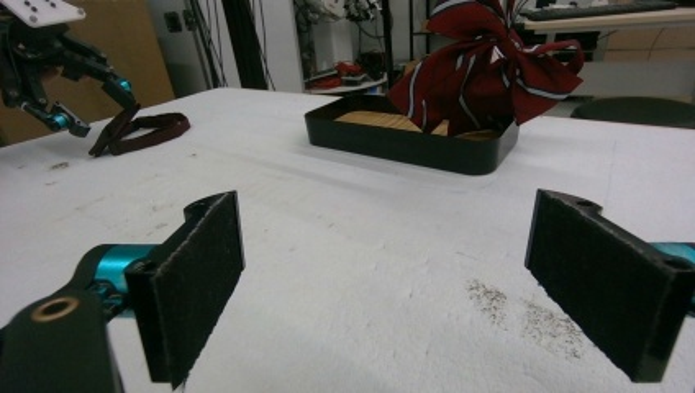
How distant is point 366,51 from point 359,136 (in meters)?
2.966

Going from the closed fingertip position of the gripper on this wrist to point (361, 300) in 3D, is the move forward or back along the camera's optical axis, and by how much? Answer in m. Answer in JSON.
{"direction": "forward", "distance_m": 0.067}

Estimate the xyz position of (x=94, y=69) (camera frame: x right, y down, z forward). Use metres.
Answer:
(-0.304, -0.152, 0.425)

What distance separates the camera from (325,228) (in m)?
0.239

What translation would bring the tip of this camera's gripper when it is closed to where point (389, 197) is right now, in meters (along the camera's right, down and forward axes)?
(0.022, -0.005, 0.154)

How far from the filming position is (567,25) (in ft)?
3.752

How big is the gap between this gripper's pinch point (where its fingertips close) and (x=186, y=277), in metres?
0.059

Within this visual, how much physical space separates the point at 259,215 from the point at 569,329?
199mm

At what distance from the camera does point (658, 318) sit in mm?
61

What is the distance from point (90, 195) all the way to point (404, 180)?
28.2 centimetres

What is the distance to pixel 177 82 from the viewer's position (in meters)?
2.155

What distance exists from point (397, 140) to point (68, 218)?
27.9cm

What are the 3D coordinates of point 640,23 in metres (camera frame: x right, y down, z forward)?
(0.884, -0.520, 1.070)

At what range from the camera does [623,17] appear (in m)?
1.092

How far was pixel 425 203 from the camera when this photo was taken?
0.253 metres

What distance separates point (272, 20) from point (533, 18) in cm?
165.5

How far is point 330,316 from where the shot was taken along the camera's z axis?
0.566 ft

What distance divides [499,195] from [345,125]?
0.505 feet

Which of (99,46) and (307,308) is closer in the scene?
(307,308)

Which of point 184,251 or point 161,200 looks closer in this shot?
point 184,251

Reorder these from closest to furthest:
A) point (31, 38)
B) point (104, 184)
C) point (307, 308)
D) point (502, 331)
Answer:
1. point (502, 331)
2. point (307, 308)
3. point (104, 184)
4. point (31, 38)

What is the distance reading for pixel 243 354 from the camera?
15.8cm

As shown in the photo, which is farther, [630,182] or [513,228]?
[630,182]

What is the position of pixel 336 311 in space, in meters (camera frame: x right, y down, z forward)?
(-0.005, 0.057, 0.175)

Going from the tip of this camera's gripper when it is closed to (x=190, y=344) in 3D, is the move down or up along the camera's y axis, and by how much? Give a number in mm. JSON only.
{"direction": "down", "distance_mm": 24}

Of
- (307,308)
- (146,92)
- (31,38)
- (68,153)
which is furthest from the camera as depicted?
(146,92)

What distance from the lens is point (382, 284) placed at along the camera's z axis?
0.188 m
